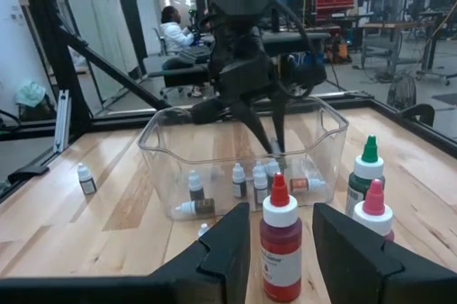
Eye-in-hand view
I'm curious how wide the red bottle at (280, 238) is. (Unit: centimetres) 3.3 centimetres.
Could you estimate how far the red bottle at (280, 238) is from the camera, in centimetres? 22.5 centimetres.
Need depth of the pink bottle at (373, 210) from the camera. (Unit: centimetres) 20.7 centimetres.
